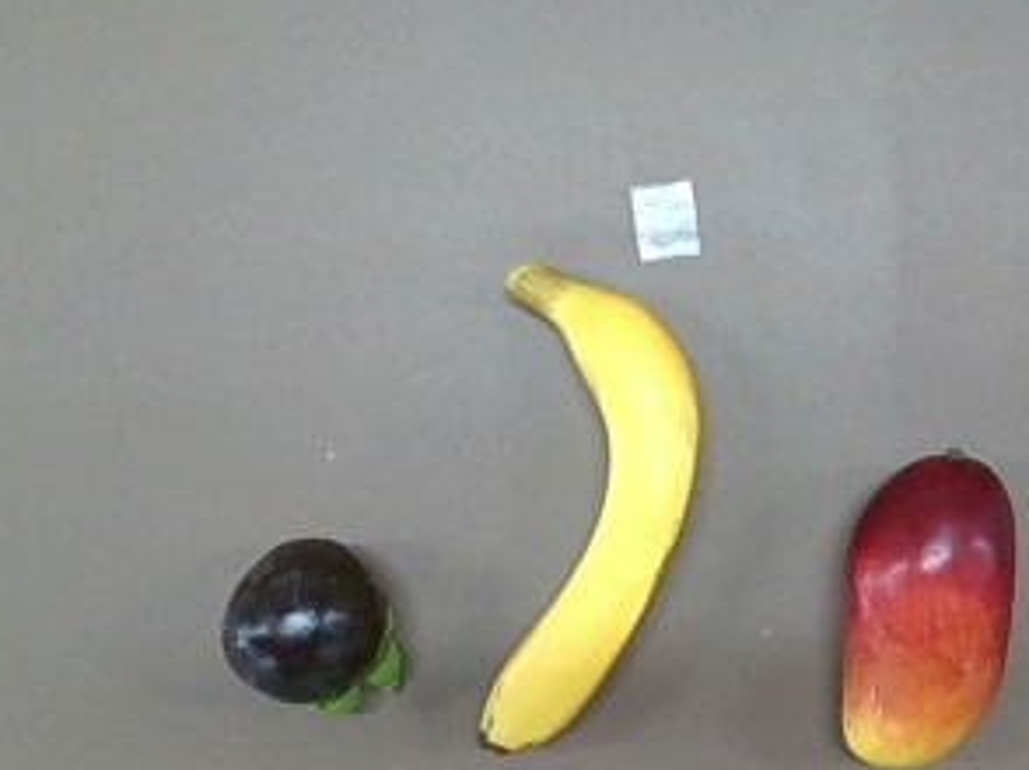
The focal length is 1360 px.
In normalised coordinates running from -1 at the right edge to +1 at the left edge, is the red oblong fruit located at x=936, y=533's horizontal coordinate positive or negative?
a: positive
b: negative
b
If the arm must stay on the far side of the red oblong fruit located at x=936, y=533 from the banana, which side of the red oblong fruit located at x=936, y=533 should it be on, left or right?
a: left
b: right
b
